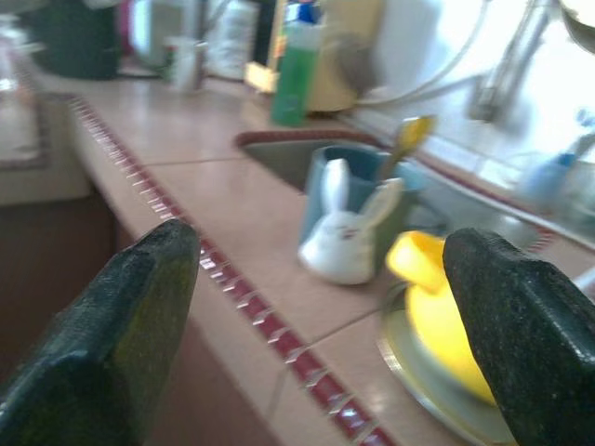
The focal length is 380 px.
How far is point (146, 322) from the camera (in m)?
0.07
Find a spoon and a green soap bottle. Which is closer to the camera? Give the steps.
Spoon: pixel (414, 130), depth ≈ 27.4 cm
Green soap bottle: pixel (290, 101), depth ≈ 65.8 cm
Comparison: 27.4 < 65.8
Closer to the camera: spoon
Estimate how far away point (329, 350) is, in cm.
23.6
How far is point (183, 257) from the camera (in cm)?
8.6
